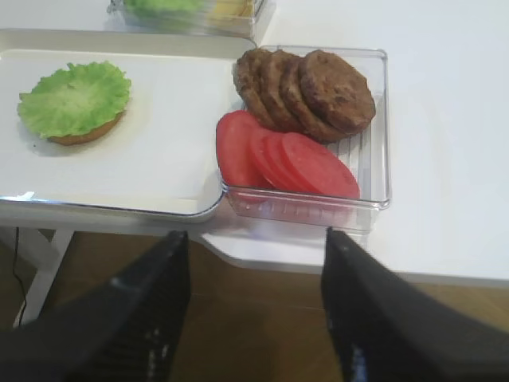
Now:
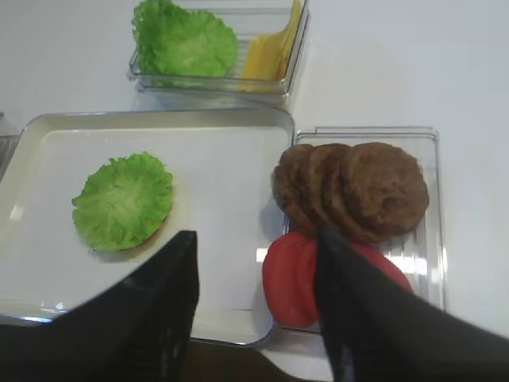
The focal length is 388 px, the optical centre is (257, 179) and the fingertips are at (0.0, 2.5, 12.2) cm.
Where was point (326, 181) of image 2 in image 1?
[284, 74]
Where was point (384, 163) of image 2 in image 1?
[338, 71]
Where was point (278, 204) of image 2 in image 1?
[237, 88]
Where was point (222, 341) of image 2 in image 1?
[165, 213]
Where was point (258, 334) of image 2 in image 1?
[206, 205]
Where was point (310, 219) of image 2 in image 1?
[266, 109]
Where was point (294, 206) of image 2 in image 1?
[252, 91]
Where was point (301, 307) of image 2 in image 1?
[253, 173]
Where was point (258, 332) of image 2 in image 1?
[206, 204]
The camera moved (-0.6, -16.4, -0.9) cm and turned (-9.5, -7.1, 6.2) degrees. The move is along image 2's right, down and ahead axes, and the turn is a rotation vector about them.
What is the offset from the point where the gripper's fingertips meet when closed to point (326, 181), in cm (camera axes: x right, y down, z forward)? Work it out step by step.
Match in image 1: (284, 74)
Lens distortion: small
Corrected for the turn = (284, 74) rotated by (9.5, 7.1, -6.2) degrees = (320, -6)
Disparity in y = -6 - 181 = -187 px
Pixels from centre = -6 - 179 = -185 px
Depth = (focal length · move down - pixels from centre · move ahead) / disparity = (388 · (-16.4) - (-185) · (-0.9)) / (-187) = (-6363.2 - 166.5) / (-187) = -6529.7 / (-187) = 34.9 cm
Right of the camera = (x - centre x) · depth / focal length = (326 - 257) · 34.9 / 388 = 6.2 cm
Down from the camera = (y - centre y) · depth / focal length = (181 - 179) · 34.9 / 388 = 0.2 cm
From the fingertips = (right, down, depth) - fingertips = (6.2, 0.2, 34.9) - (0.0, 2.5, 12.2) = (6.2, -2.3, 22.7) cm
Is that point where the fingertips would close? no
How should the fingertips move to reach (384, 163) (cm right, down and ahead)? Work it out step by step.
Match in image 1: (338, 71)
Lens distortion: small
Corrected for the turn = (338, 71) rotated by (9.5, 7.1, -6.2) degrees = (380, -19)
Disparity in y = -19 - 163 = -182 px
Pixels from centre = -19 - 179 = -198 px
Depth = (focal length · move down - pixels from centre · move ahead) / disparity = (388 · (-16.4) - (-198) · (-0.9)) / (-182) = (-6363.2 - 178.2) / (-182) = -6541.4 / (-182) = 35.9 cm
Right of the camera = (x - centre x) · depth / focal length = (384 - 257) · 35.9 / 388 = 11.8 cm
Down from the camera = (y - centre y) · depth / focal length = (163 - 179) · 35.9 / 388 = -1.5 cm
From the fingertips = (right, down, depth) - fingertips = (11.8, -1.5, 35.9) - (0.0, 2.5, 12.2) = (11.8, -4.0, 23.7) cm
Is that point where the fingertips would close? no
